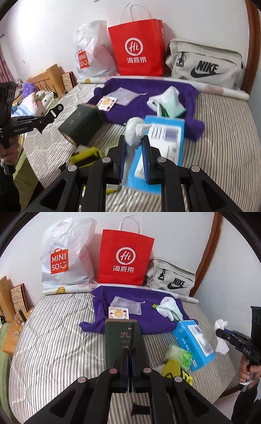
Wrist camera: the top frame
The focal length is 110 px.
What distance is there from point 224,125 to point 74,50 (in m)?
0.985

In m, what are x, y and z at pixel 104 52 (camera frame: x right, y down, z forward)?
(-0.135, -0.276, 0.516)

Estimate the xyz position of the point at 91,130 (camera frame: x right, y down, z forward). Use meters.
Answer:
(-0.109, 0.069, 0.296)

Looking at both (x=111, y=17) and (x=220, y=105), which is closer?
(x=220, y=105)

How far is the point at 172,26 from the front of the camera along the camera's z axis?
1.318 ft

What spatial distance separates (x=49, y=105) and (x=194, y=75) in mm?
1360

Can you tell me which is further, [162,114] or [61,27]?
[61,27]

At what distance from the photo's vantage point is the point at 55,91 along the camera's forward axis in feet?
3.558

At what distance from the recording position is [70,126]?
26.0 cm

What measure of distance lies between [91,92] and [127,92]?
205 mm

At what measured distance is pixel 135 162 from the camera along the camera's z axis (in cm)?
16.8

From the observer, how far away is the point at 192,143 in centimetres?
22.8

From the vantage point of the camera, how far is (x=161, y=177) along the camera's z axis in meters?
0.060

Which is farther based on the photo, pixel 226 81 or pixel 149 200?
pixel 226 81

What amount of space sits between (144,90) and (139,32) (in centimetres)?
24.9

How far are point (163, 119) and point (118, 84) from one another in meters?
0.303

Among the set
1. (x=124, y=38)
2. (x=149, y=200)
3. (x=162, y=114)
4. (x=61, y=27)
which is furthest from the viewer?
(x=61, y=27)

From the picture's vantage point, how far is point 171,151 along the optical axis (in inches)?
6.66

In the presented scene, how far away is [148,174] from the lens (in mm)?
63

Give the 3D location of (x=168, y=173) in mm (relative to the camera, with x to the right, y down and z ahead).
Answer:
(23, 42, 58)

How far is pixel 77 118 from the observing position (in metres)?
0.279

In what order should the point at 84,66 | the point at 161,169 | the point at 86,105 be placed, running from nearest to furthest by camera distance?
the point at 161,169
the point at 86,105
the point at 84,66

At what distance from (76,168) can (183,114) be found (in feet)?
0.940
